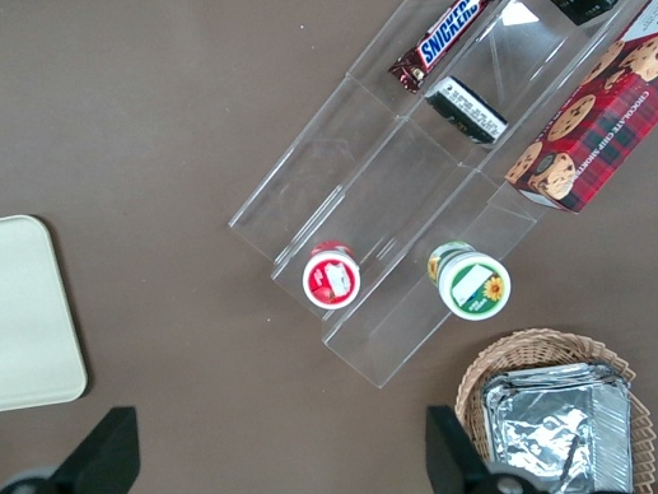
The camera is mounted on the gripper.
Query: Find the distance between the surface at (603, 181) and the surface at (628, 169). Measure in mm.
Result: 255 mm
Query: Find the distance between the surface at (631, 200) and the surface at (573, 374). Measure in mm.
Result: 217 mm
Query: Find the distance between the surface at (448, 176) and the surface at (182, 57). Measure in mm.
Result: 346 mm
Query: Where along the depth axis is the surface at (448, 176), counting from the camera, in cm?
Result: 61.2 cm
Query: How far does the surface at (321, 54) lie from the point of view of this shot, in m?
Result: 0.587 m
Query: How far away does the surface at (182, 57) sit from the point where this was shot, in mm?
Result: 589 mm
